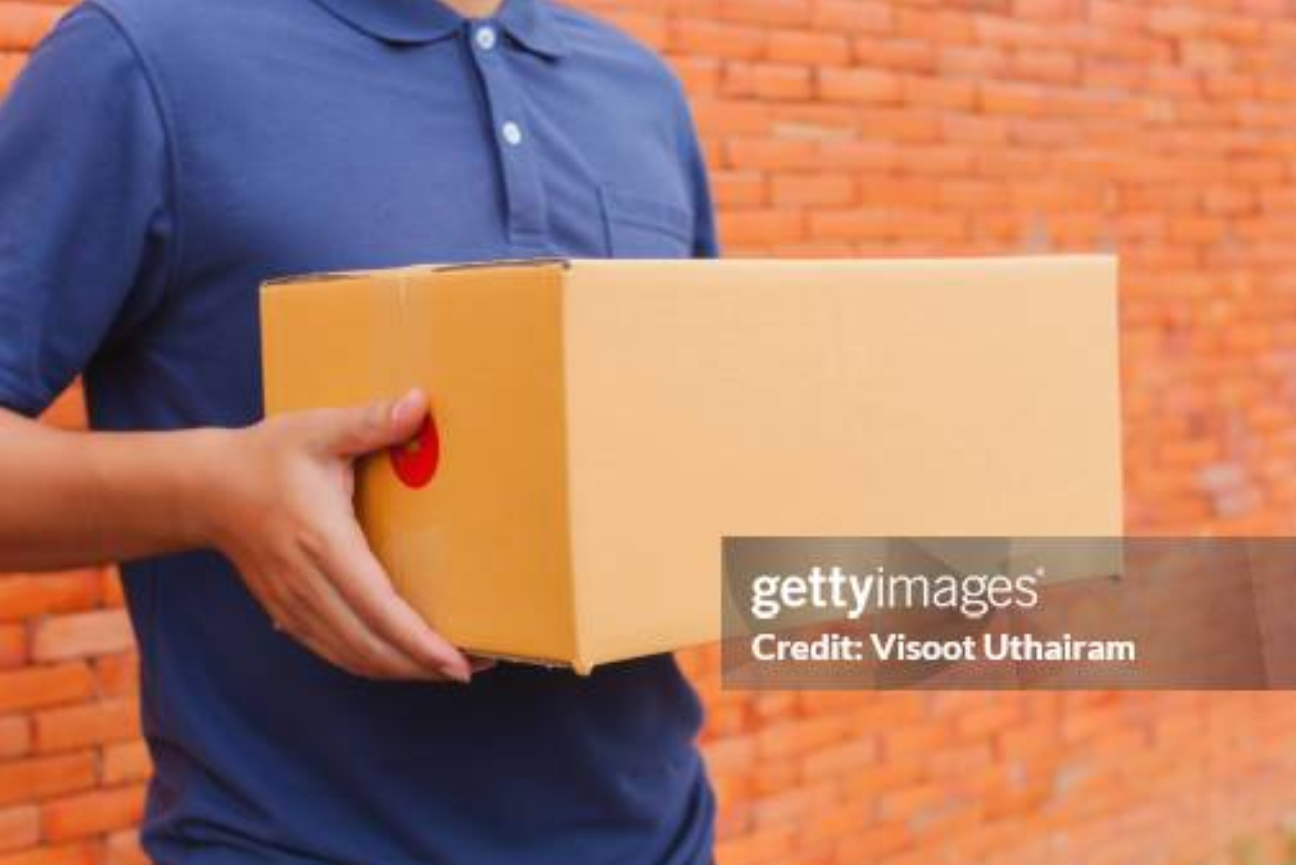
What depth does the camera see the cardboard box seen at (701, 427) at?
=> 1.50 m
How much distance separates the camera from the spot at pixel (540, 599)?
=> 1.45 m
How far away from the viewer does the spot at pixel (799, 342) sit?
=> 1.52 m
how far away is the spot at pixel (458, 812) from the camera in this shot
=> 1.66 m
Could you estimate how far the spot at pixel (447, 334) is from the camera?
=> 1.47 m
